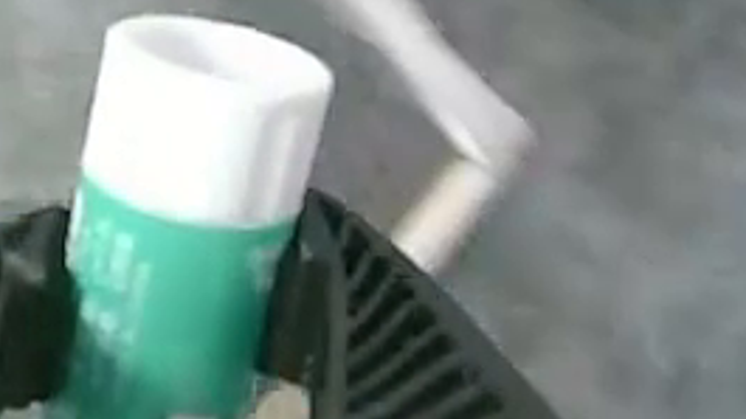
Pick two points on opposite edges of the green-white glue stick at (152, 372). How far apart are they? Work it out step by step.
True size: about 1.8 cm
Edges: (70, 356), (252, 392)
Size in the image = sqrt((252 - 70)^2 + (392 - 356)^2) = 186 px
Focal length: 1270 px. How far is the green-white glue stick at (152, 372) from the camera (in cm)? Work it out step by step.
Depth = focal length * true size / size in the image = 1270 * 1.8 / 186 = 12.3 cm
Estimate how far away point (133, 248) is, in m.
0.12
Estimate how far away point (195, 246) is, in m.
0.12
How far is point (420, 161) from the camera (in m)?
0.30
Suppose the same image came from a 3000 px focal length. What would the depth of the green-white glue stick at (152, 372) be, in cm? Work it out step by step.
Depth = focal length * true size / size in the image = 3000 * 1.8 / 186 = 29.0 cm
